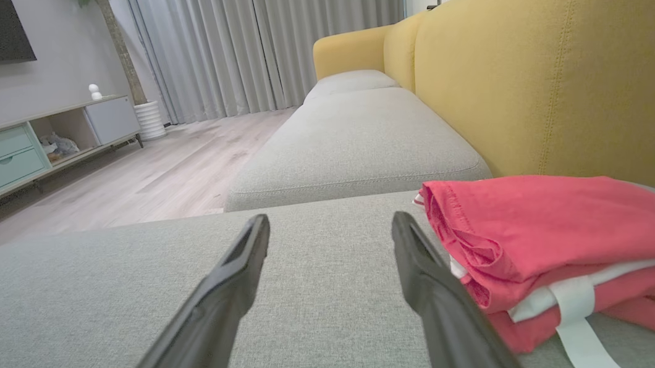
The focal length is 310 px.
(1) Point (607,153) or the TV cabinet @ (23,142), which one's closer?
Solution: Point (607,153).
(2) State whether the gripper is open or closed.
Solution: Open
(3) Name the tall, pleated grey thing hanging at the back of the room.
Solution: A curtain
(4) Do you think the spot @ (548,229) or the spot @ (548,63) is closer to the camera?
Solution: It looks like the spot @ (548,229) is nearer.
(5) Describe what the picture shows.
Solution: A gripper's two dark fingers reach over a grey-seated sofa with a yellow back, with folded pinkish-red fabric on the right and a low cabinet, a potted plant and grey curtains in the background.
